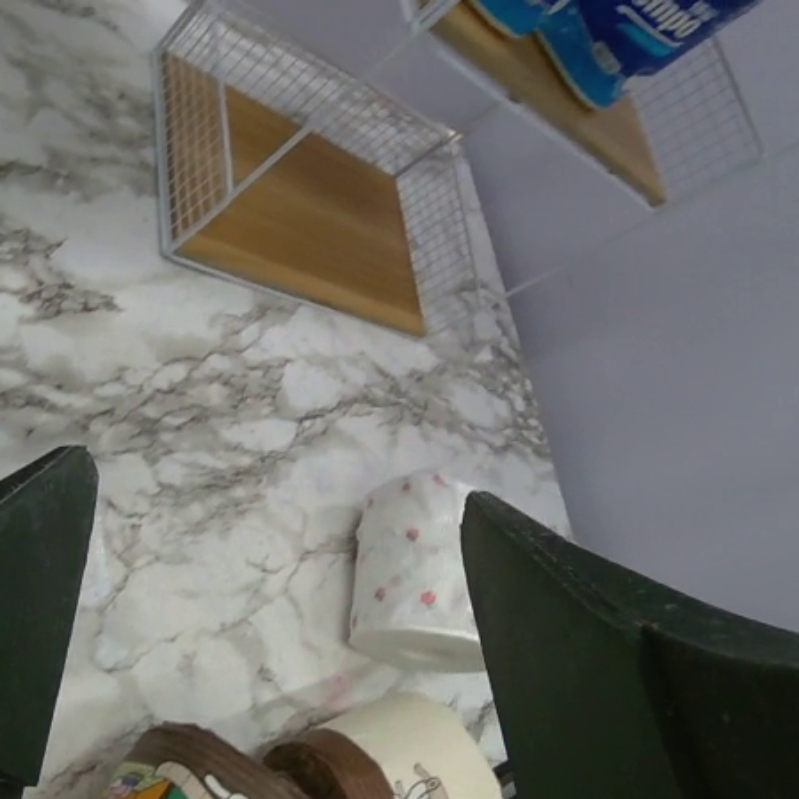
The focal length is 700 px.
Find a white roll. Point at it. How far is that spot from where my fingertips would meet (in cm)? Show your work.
Where the fingertips would meet: at (270, 509), depth ≈ 14.9 cm
White roll: at (411, 613), depth ≈ 46.1 cm
Forward = object depth − fingertip depth = 46.1 − 14.9 = 31.2 cm
Right of the fingertips ≈ 8.0 cm
Down from the fingertips ≈ 10.8 cm
Straight-line distance = √(forward² + right² + down²) = √(31.2² + 8.0² + 10.8²) = 34.0 cm
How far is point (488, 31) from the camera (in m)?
0.393
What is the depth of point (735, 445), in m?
0.709
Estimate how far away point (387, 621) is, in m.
0.467
